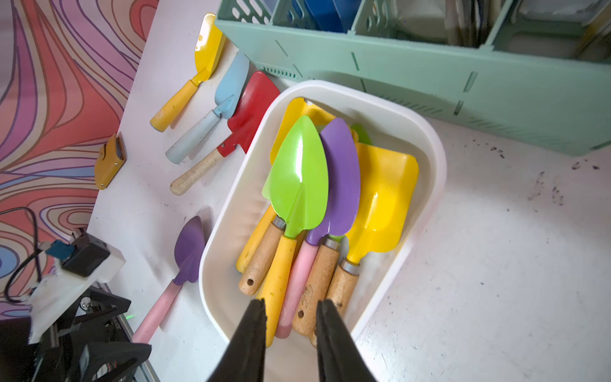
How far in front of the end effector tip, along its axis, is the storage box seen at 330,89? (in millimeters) 139 mm
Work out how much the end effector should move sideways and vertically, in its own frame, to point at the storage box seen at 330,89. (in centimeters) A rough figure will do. right: 3 cm and up: 8 cm
